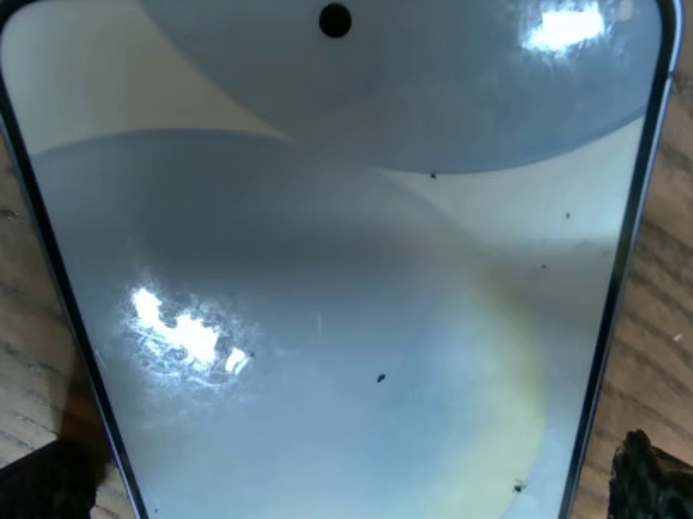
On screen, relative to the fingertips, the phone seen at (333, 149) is higher.
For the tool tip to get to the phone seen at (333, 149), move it 0.002 m to the left, 0.057 m up and 0.007 m back.
